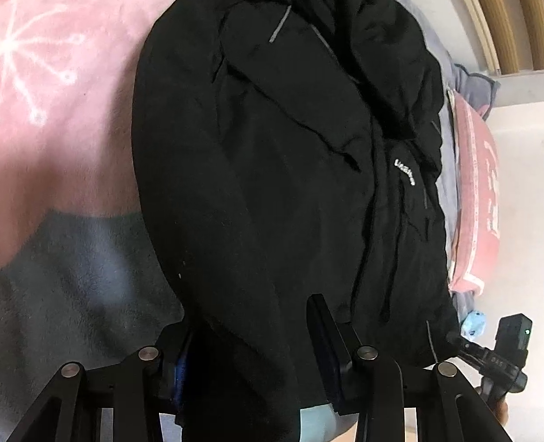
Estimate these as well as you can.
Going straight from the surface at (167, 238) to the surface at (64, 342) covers 6.8 cm.
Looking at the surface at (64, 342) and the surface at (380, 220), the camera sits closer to the surface at (64, 342).
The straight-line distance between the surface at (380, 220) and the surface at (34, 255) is 27.7 cm.
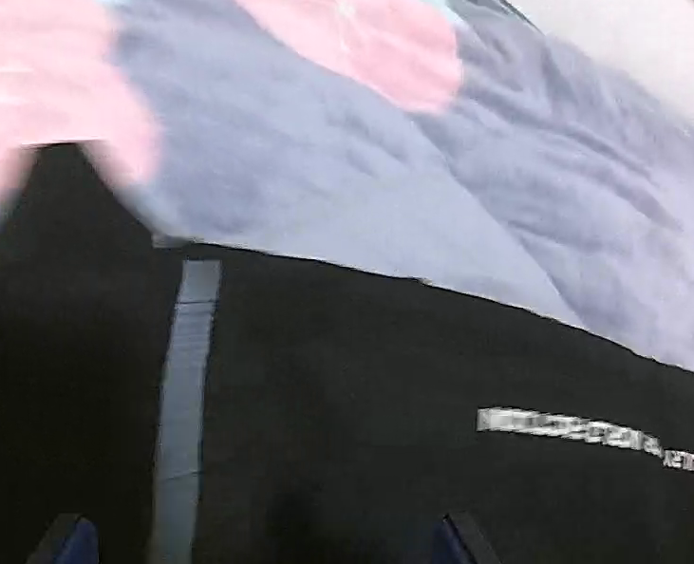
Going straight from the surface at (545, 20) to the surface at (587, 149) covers 16.7 cm.
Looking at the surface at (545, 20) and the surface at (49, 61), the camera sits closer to the surface at (49, 61).
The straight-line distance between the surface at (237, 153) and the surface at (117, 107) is 8.2 cm.
